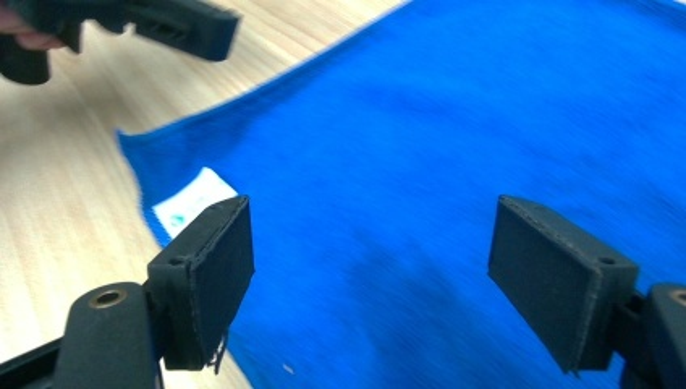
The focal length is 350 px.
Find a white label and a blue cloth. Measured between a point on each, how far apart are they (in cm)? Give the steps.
White label: pixel (207, 190), depth: about 17.9 cm
Blue cloth: pixel (484, 99), depth: about 18.5 cm
Gap across the image: about 15.1 cm
Depth gap = 18.5 - 17.9 = 0.6 cm
Straight-line distance = sqrt(gap across the image^2 + depth gap^2) = sqrt(15.1^2 + 0.6^2) = 15.1 cm
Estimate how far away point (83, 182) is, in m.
0.20
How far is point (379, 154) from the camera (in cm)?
17.5
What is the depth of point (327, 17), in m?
0.25
